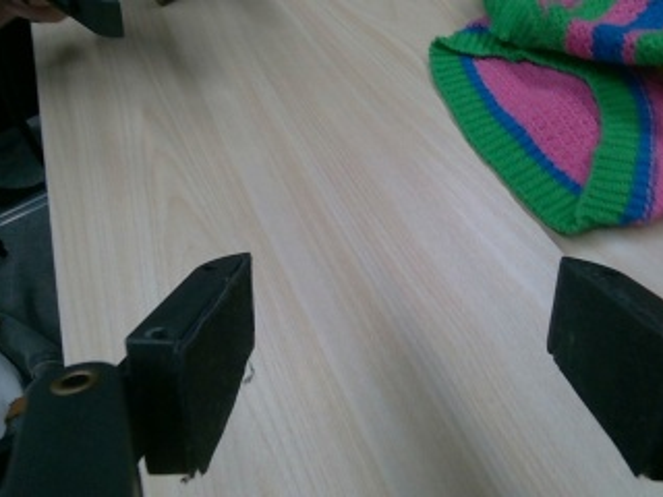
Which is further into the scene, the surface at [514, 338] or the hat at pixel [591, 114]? the hat at pixel [591, 114]
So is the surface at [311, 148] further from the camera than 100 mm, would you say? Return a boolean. true
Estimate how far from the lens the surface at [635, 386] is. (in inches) 2.7 in
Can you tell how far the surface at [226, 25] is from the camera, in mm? 325 mm
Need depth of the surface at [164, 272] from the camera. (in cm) 22.1 cm
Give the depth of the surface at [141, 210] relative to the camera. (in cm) 24.8 cm
